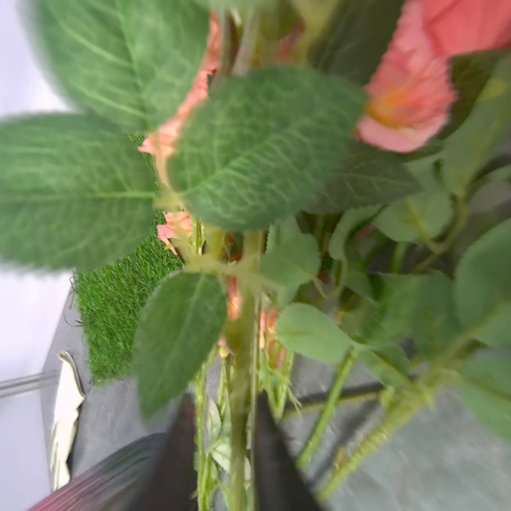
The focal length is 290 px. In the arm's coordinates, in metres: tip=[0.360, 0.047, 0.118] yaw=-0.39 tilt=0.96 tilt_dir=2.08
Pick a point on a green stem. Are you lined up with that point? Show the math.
Green stem: pixel (237, 354)
Where the gripper would land if lowered straight down: (359, 355)
Gap right in the image ~ -0.001 m
Gap up in the image ~ 0.017 m
Image right, in the arm's axes = (cos(yaw), sin(yaw)) = (cos(-0.39), sin(-0.39)) = (0.925, -0.380)
Image up, in the arm's axes = (-sin(yaw), cos(yaw)) = (0.380, 0.925)
Move = gap right * image right + gap up * image up = -0.001 * (0.925, -0.380) + 0.017 * (0.380, 0.925) = (0.006, 0.016) m
Goal = tip + move = (0.360, 0.047) + (0.006, 0.016) = (0.366, 0.063) m
Distance to move = sqrt(0.006**2 + 0.016**2) = 0.017 m
Lined up (within 0.02 m)? 0.017 < 0.02, so yes
